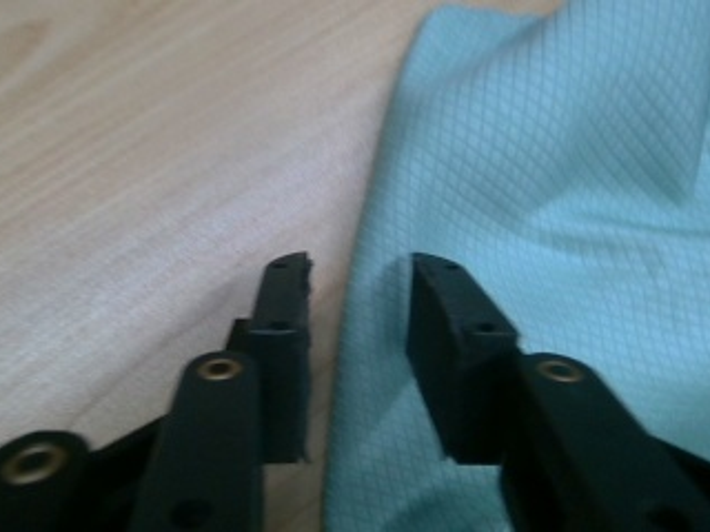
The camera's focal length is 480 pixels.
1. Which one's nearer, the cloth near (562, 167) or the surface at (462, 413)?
surface at (462, 413)
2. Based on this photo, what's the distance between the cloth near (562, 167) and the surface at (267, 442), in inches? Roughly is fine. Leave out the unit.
3
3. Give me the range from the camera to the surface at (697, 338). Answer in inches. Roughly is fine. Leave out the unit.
5
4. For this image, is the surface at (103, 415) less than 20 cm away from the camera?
yes
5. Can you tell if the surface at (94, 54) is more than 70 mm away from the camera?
yes
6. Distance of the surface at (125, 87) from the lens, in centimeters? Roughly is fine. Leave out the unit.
13
